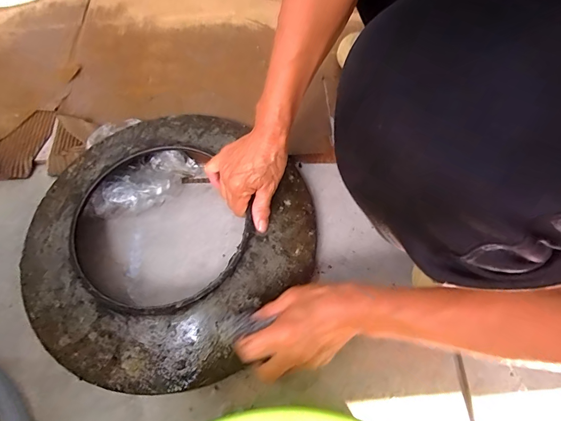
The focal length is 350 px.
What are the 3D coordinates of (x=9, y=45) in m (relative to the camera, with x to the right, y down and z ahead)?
(-0.495, -0.301, 0.659)

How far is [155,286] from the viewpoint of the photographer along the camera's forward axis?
1.500 ft

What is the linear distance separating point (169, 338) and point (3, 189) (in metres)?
0.367

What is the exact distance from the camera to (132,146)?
0.500 m

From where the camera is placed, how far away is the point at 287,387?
402 millimetres

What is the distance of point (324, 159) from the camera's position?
20.80 inches

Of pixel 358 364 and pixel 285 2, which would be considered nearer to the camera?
pixel 285 2

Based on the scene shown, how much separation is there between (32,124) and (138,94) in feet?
0.564

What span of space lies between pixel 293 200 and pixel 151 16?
0.486 meters

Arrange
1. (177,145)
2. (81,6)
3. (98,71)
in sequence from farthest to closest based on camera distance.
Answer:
(81,6), (98,71), (177,145)

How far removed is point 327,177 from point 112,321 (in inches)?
13.10

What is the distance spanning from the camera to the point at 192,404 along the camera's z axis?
15.71 inches

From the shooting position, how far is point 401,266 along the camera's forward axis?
0.453 meters

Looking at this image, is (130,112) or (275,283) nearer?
(275,283)

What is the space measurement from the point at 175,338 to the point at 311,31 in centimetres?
35.4

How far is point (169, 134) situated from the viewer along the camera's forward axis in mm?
508

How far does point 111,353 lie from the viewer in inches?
15.68

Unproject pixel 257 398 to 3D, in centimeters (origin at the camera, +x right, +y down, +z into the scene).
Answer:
(-2.6, 21.3, 40.0)

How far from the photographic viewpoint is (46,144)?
55.7cm

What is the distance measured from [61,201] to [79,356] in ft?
0.666

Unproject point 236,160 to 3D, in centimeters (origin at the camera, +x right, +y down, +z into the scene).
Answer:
(-5.2, -6.0, 41.8)

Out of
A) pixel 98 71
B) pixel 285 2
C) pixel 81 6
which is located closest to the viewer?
pixel 285 2
